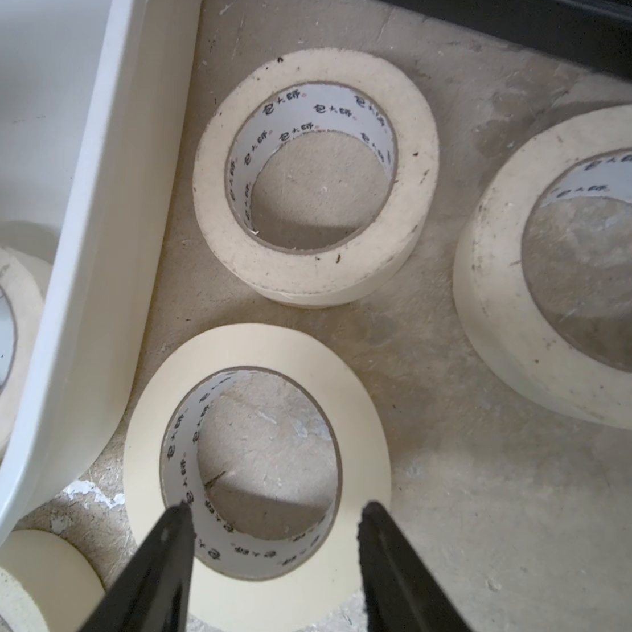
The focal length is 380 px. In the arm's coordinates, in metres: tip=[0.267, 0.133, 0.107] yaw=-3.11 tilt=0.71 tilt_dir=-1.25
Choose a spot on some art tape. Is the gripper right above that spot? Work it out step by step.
Art tape: at (263, 587)
Spot straight below the gripper: (321, 462)
Offset right in the image ≈ -0.019 m
Offset up in the image ≈ -0.040 m
Image right, in the arm's axes = (cos(yaw), sin(yaw)) = (cos(-3.11), sin(-3.11)) = (-1.000, -0.032)
Image up, in the arm's axes = (-sin(yaw), cos(yaw)) = (0.032, -1.000)
Move = offset right × image right + offset up × image up = -0.019 × (-1.000, -0.032) + (-0.040) × (0.032, -1.000) = (0.018, 0.041) m
Target = tip + move = (0.267, 0.133) + (0.018, 0.041) = (0.285, 0.174) m
Length of the move = √(0.018² + 0.041²) = 0.045 m
Lined up (within 0.02 m)? 0.045 ≥ 0.02, so no
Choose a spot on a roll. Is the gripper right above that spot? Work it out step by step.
Roll: at (328, 89)
Spot straight below the gripper: (321, 462)
Offset right in the image ≈ 0.011 m
Offset up in the image ≈ 0.165 m
Image right, in the arm's axes = (cos(yaw), sin(yaw)) = (cos(-3.11), sin(-3.11)) = (-1.000, -0.032)
Image up, in the arm's axes = (-sin(yaw), cos(yaw)) = (0.032, -1.000)
Move = offset right × image right + offset up × image up = 0.011 × (-1.000, -0.032) + 0.165 × (0.032, -1.000) = (-0.006, -0.165) m
Target = tip + move = (0.267, 0.133) + (-0.006, -0.165) = (0.261, -0.032) m
Length of the move = √((-0.006)² + (-0.165)²) = 0.165 m
Lined up (within 0.02 m)? 0.165 ≥ 0.02, so no
